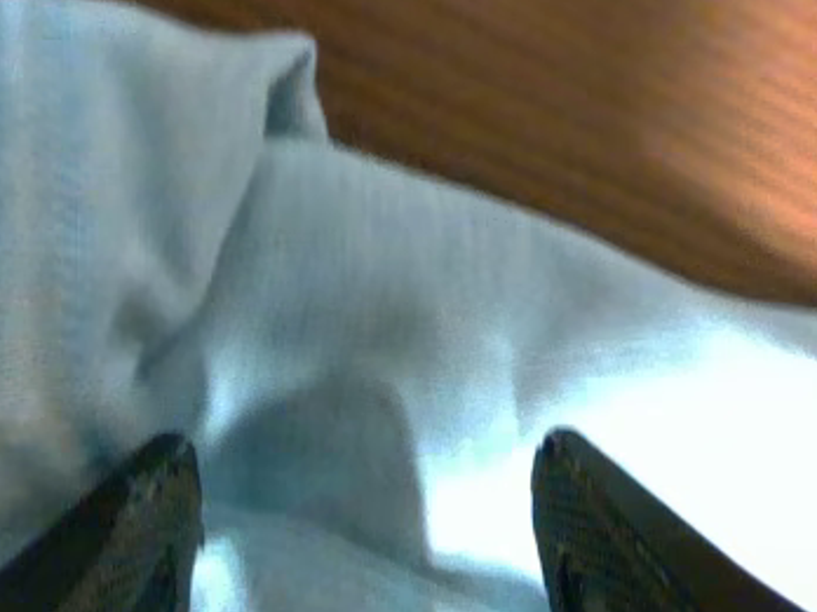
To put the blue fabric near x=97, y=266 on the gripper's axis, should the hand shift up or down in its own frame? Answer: up
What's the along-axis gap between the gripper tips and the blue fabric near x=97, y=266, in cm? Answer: 1.1 cm
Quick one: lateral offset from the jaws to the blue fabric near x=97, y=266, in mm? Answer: left 33 mm
